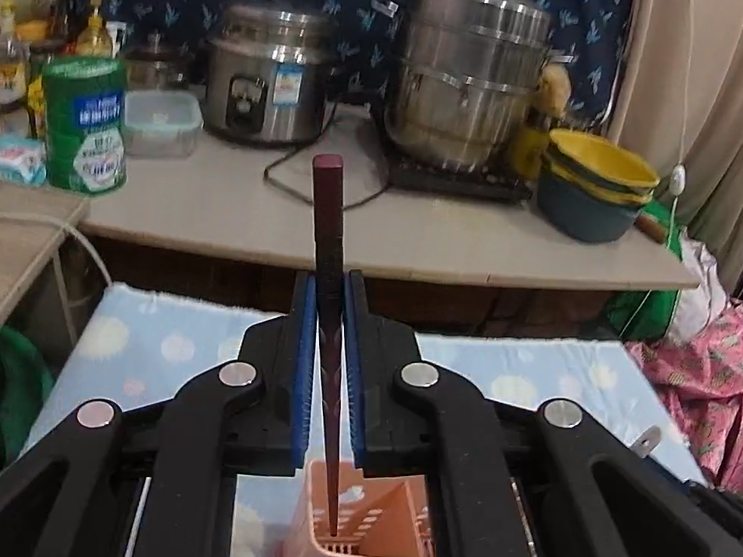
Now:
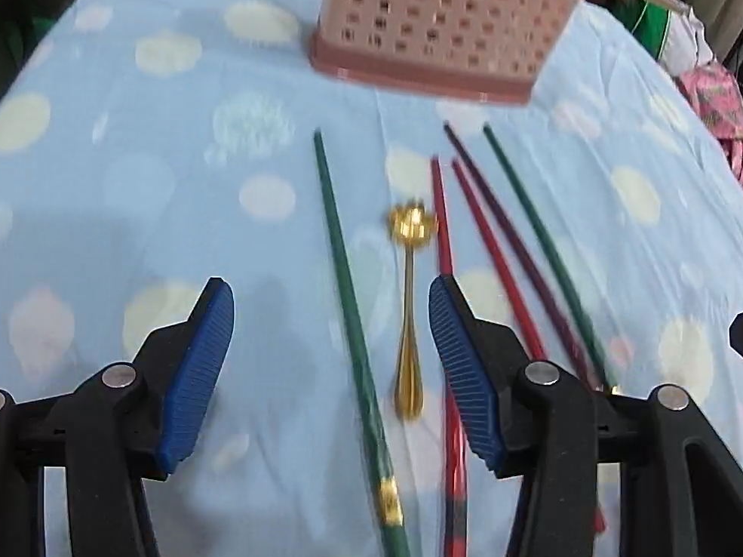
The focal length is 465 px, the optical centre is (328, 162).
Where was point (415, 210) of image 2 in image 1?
out of view
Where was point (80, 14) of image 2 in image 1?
hidden
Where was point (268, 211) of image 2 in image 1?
out of view
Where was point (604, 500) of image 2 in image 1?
out of view
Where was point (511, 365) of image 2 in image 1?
on the gripper
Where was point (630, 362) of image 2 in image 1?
out of view
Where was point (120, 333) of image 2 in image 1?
out of view
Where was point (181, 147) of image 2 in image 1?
out of view
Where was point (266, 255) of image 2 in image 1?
out of view
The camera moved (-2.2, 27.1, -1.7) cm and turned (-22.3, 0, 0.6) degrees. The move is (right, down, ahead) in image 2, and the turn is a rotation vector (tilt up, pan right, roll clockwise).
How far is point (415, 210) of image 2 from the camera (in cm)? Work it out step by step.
Same point in image 1: out of view, so can't triangulate
Estimated depth ≈ 24.7 cm
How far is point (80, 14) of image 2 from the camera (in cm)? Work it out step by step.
Same point in image 1: hidden, so can't triangulate
Estimated depth ≈ 33.5 cm
